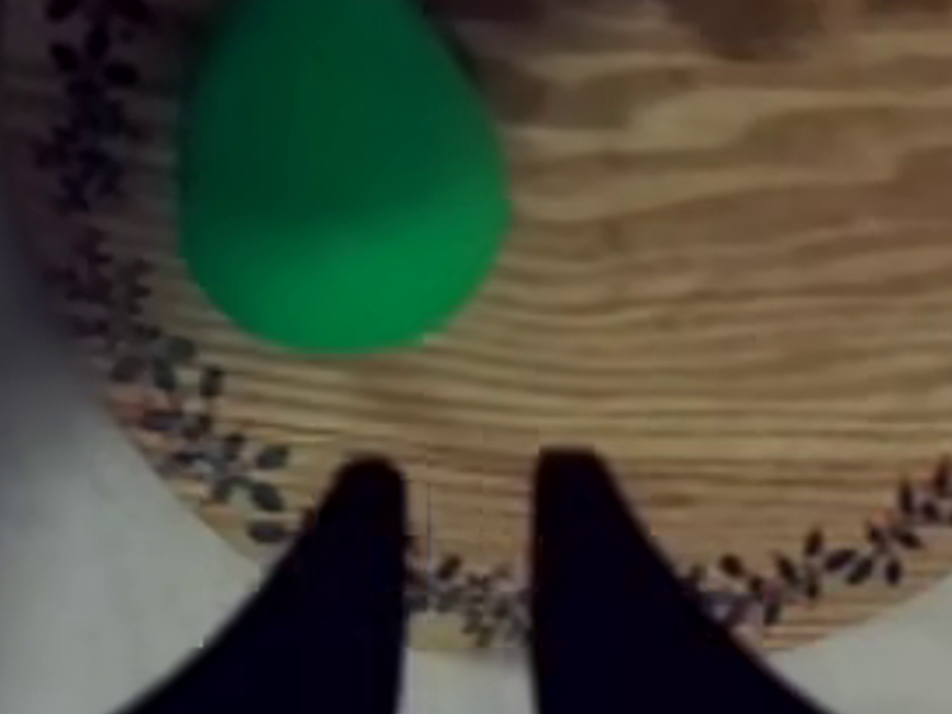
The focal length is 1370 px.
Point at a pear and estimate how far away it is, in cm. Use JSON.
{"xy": [334, 159], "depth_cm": 23.7}
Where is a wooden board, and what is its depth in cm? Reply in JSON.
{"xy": [848, 54], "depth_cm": 30.5}
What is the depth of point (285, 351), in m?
0.29
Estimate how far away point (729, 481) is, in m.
0.32
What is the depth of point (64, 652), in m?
0.30
